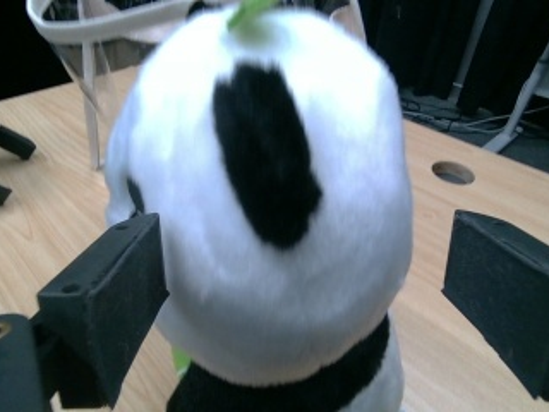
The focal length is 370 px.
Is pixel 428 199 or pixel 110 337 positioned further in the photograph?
pixel 428 199

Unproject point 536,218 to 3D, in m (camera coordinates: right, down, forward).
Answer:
(0.270, 0.013, 0.381)

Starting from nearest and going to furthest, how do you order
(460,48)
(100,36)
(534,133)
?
(100,36) < (534,133) < (460,48)

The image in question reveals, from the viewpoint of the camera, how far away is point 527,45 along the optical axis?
5.684 feet

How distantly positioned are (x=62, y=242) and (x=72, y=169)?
121mm

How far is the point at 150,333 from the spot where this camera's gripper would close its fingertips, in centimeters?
20.0

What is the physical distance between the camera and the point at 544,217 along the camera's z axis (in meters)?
0.38

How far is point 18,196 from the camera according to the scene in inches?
14.91

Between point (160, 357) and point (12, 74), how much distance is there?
6.085 feet

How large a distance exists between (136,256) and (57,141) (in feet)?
1.52

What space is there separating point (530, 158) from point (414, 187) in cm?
164.4

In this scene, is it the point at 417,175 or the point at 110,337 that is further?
the point at 417,175

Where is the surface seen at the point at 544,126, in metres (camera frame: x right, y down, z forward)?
(1.354, -0.400, 1.850)

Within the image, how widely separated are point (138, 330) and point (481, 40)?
7.250 ft

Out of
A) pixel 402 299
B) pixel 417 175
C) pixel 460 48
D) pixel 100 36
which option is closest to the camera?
pixel 100 36

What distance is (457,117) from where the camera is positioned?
2.00m

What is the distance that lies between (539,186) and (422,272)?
0.22 metres

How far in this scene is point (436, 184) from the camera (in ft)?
1.38

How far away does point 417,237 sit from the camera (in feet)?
1.16

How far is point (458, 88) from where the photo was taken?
2.12 m

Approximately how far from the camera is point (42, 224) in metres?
0.35

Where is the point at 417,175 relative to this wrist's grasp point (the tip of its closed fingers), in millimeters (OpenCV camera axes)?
(158, -43, 320)

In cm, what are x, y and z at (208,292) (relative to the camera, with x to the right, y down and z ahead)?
(-1.9, 2.4, 10.4)

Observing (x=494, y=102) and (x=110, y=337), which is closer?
(x=110, y=337)

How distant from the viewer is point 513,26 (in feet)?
5.65

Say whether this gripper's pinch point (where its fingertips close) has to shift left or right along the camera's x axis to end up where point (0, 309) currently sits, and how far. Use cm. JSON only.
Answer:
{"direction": "left", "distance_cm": 21.4}

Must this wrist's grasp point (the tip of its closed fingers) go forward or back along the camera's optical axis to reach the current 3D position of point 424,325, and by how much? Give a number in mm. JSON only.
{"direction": "forward", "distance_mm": 168}
